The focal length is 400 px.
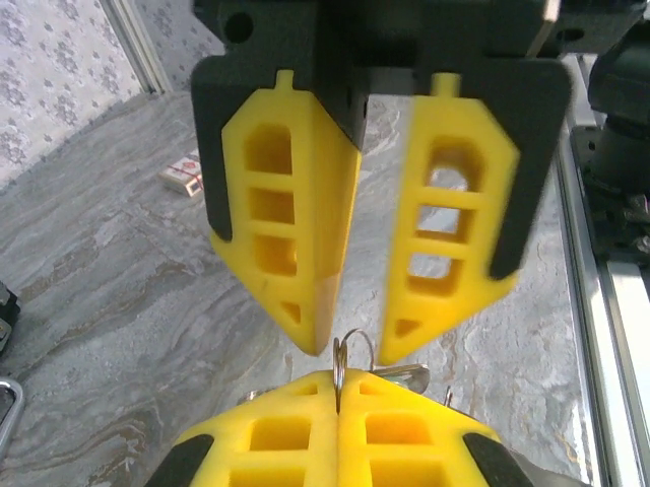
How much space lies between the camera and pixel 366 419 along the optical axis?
0.230ft

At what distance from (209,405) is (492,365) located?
20.1 cm

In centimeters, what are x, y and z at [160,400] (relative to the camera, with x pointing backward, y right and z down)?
(-29.4, -12.6, 11.6)

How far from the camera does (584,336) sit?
278mm

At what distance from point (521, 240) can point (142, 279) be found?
1.268 feet

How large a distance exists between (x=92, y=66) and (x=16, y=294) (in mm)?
486

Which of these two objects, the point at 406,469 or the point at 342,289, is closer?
the point at 406,469

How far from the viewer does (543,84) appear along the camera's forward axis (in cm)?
6.4

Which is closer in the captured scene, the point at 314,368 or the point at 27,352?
the point at 314,368

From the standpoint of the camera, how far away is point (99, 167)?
0.569 m

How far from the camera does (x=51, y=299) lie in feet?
1.277

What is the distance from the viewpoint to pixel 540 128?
0.066 metres

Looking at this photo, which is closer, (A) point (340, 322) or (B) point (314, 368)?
(B) point (314, 368)

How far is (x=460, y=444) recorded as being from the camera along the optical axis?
0.060 metres

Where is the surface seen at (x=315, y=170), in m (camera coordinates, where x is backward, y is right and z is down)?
(-0.080, -0.003, -0.015)

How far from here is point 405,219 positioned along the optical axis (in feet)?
0.254

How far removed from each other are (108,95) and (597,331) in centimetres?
83.0
